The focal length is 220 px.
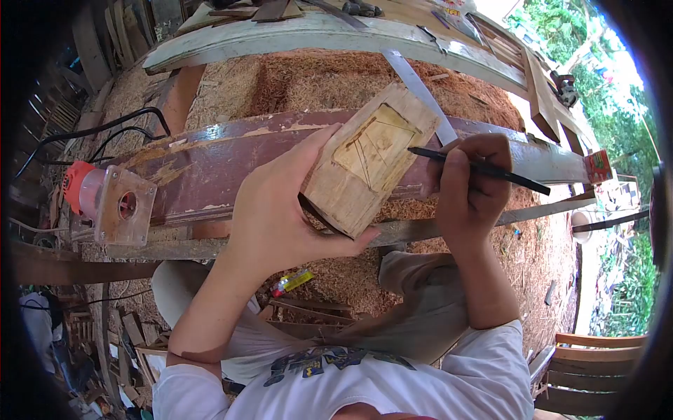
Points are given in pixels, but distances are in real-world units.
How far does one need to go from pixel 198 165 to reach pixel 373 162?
0.202 metres

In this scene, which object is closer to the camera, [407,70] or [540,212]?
[407,70]

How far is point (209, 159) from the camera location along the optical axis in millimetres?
216

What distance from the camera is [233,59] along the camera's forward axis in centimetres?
76.0

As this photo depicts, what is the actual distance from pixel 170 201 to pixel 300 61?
82.3 cm

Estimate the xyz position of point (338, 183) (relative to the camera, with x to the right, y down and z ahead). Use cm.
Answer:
(-0.1, -2.7, 17.9)

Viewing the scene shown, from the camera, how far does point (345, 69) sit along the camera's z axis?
73.6 centimetres

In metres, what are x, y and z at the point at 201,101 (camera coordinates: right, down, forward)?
(-0.658, -0.549, 0.757)

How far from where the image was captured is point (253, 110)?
717 millimetres

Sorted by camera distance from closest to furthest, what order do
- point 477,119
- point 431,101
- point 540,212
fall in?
point 431,101 → point 540,212 → point 477,119

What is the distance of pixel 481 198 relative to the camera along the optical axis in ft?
0.516

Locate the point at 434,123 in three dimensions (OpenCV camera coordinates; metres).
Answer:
(0.105, -0.103, 0.205)

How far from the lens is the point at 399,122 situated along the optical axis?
0.202 m

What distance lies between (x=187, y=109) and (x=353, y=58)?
2.418ft

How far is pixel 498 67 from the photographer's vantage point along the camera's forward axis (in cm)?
39.2

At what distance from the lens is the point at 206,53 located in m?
0.278

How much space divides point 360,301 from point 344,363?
58.5cm

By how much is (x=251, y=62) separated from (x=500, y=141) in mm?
1045

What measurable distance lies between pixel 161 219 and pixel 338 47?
0.443m

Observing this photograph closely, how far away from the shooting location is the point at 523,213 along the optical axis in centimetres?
34.1

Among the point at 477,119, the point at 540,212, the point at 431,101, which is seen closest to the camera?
the point at 431,101

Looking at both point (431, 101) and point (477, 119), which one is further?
point (477, 119)
